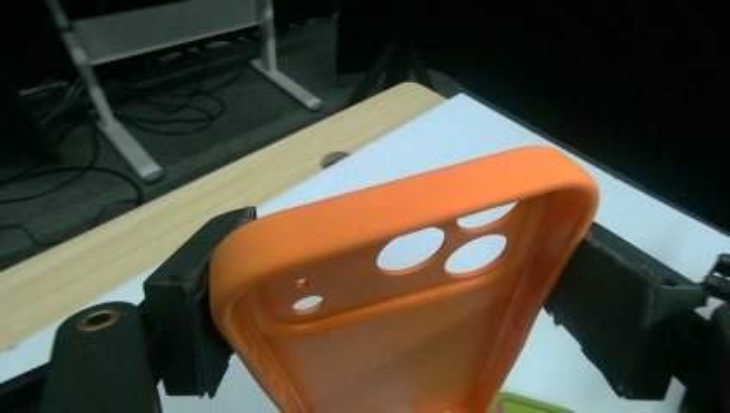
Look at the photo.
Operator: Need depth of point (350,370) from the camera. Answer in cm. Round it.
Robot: about 10 cm
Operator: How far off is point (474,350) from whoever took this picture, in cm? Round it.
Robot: about 12 cm
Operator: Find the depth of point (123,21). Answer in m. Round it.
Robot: about 1.28 m
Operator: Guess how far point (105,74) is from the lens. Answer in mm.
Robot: about 1632 mm
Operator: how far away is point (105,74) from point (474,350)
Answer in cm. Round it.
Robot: about 202 cm
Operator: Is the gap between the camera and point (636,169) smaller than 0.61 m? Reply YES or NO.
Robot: NO
